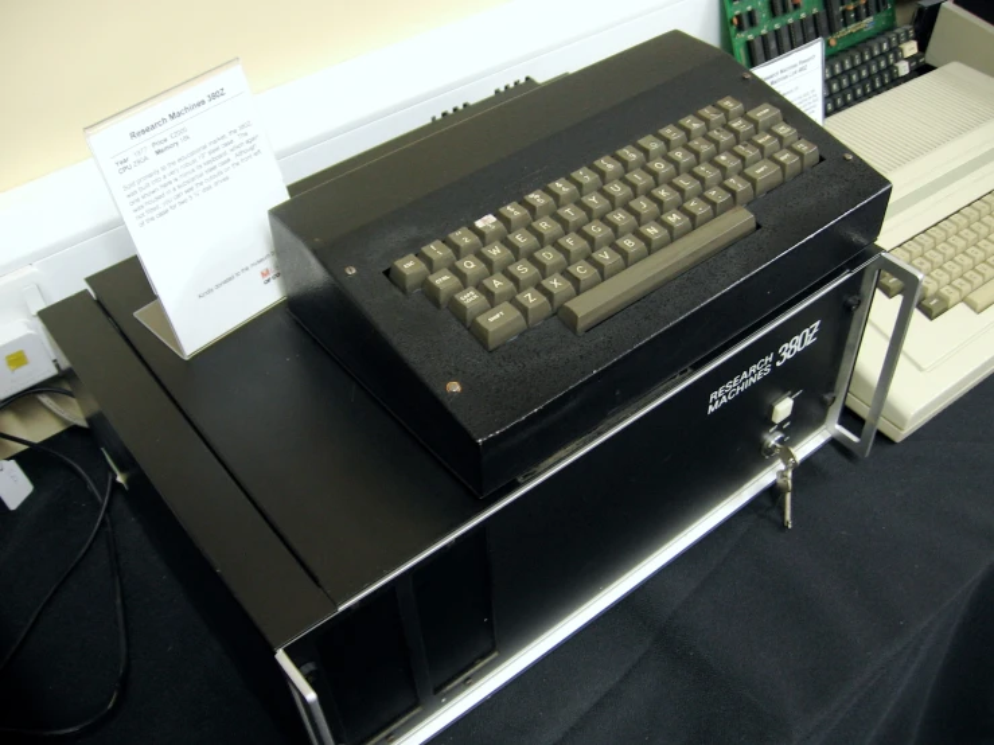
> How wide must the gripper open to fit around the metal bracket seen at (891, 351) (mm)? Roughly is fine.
About 41 mm, judging by the image.
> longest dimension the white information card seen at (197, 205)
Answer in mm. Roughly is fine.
I'd put the white information card seen at (197, 205) at 172 mm.
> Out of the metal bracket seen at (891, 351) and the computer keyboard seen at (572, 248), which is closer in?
The nearer one is the computer keyboard.
